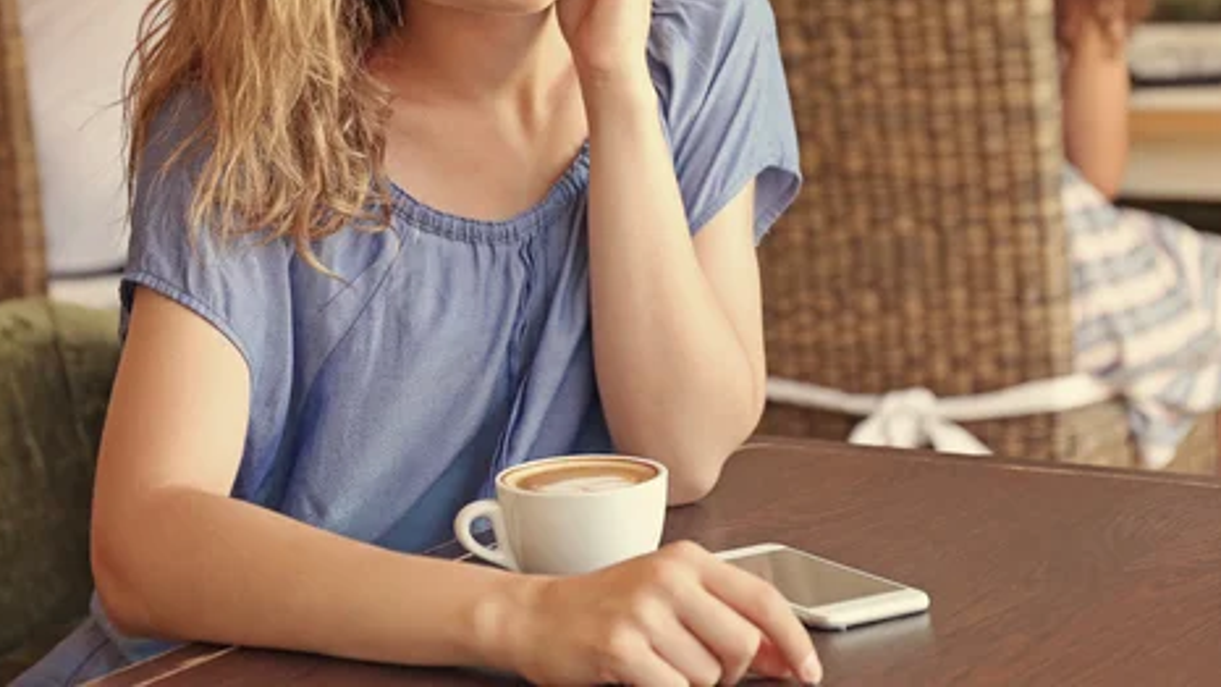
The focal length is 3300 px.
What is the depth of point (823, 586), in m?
1.468
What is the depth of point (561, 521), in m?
1.502
